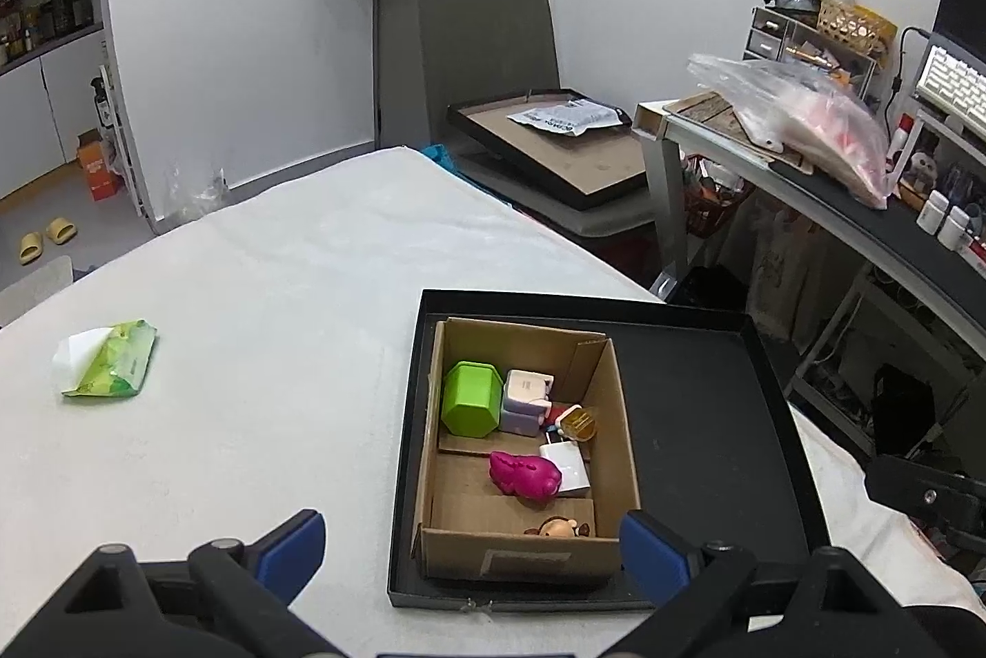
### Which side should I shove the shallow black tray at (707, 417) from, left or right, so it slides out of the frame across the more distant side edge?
right

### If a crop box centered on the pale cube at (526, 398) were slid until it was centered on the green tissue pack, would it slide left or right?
left

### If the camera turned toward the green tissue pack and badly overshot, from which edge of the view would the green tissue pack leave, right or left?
right

